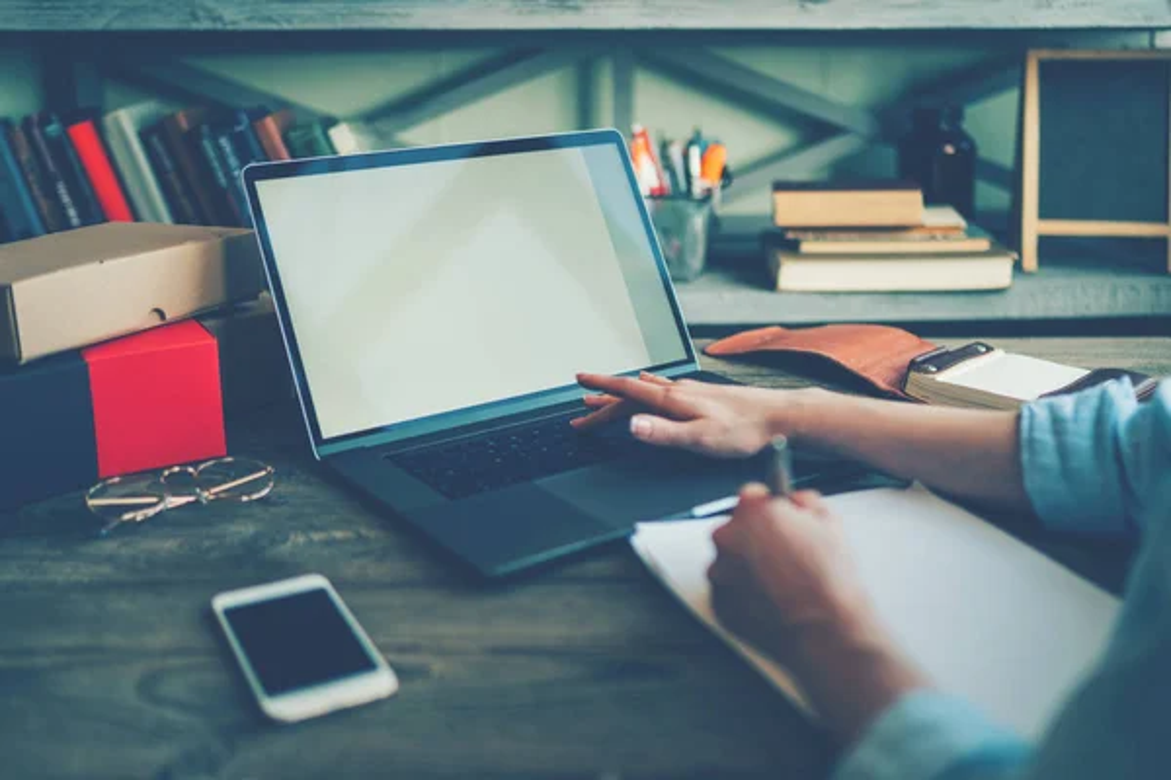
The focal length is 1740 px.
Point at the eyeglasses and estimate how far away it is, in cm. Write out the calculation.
Position in the image: (178, 490)
Endpoints: (86, 506), (274, 472)
Size in the image = sqrt((274 - 86)**2 + (506 - 472)**2) = 191 px
Actual size ~ 13.6 cm
Distance from the camera = focal length * actual size / size in the image = 1740 * 13.6 / 191 = 123.9 cm
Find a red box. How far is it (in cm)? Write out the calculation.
Position in the image: (157, 398)
Endpoints: (127, 472), (192, 320)
Size in the image = sqrt((192 - 127)**2 + (472 - 320)**2) = 165 px
Actual size ~ 12.1 cm
Distance from the camera = focal length * actual size / size in the image = 1740 * 12.1 / 165 = 127.6 cm
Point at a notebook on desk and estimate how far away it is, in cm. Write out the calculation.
Position in the image: (935, 601)
Endpoints: (639, 531), (1103, 640)
Size in the image = sqrt((1103 - 639)**2 + (640 - 531)**2) = 477 px
Actual size ~ 29.1 cm
Distance from the camera = focal length * actual size / size in the image = 1740 * 29.1 / 477 = 106.2 cm
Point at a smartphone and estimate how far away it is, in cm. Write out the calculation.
Position in the image: (301, 648)
Endpoints: (217, 595), (385, 697)
Size in the image = sqrt((385 - 217)**2 + (697 - 595)**2) = 197 px
Actual size ~ 11.5 cm
Distance from the camera = focal length * actual size / size in the image = 1740 * 11.5 / 197 = 101.6 cm
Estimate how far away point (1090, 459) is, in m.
1.17
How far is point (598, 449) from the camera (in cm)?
130.1
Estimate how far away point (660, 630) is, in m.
1.05
